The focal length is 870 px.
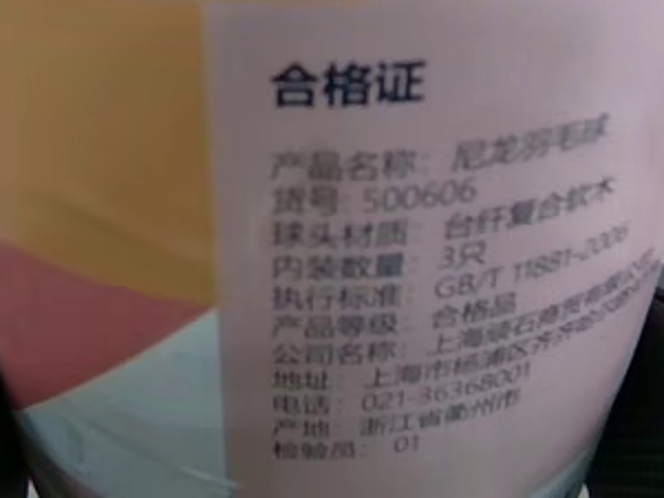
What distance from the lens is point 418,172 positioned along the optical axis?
0.172 feet

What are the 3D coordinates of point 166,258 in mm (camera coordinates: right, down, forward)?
(-10, 1, 53)

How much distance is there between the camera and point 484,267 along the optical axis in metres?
0.057

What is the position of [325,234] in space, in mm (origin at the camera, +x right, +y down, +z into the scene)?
(-1, -1, 53)

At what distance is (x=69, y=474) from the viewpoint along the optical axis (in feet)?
0.220

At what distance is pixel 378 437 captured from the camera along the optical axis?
6.0cm

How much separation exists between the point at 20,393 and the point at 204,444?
0.056 ft

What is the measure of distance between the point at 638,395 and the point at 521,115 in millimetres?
37

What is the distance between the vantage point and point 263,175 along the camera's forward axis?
0.167ft

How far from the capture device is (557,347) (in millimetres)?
63

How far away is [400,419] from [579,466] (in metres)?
0.022

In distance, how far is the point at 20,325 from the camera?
0.061 metres

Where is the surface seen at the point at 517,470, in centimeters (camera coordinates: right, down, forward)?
(1.3, 1.6, 6.8)

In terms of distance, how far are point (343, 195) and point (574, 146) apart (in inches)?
0.59

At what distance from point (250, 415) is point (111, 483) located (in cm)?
1.4

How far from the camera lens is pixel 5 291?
6.0cm

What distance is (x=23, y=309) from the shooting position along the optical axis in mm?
59
